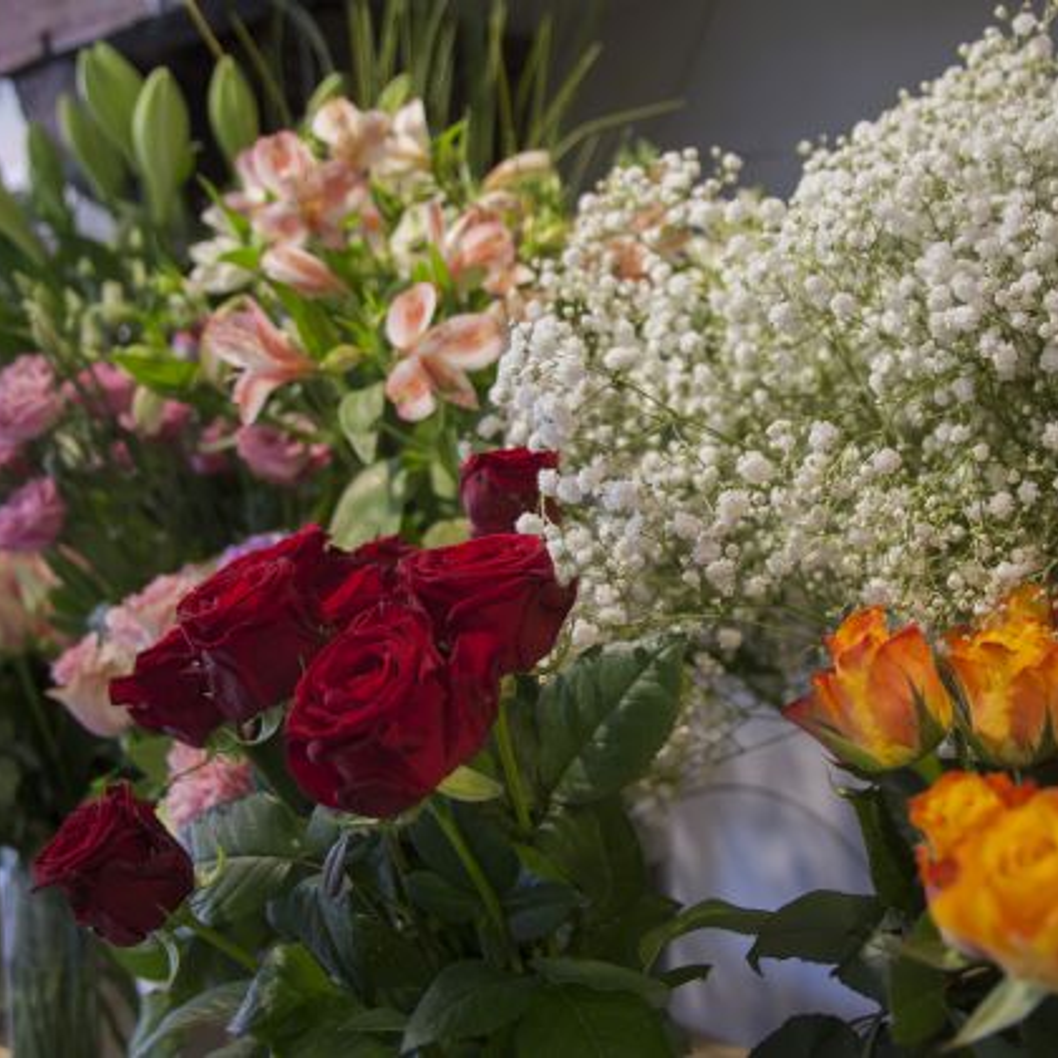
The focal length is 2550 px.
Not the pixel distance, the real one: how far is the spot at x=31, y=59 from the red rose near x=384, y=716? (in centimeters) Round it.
91 cm
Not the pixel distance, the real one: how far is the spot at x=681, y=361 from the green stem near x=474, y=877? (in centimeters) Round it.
24 cm
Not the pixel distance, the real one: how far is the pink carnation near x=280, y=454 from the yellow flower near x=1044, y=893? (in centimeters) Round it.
65 cm
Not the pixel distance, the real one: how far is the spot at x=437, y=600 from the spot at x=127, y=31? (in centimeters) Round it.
75 cm
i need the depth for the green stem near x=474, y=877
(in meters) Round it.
0.83 m
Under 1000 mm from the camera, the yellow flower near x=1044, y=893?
yes
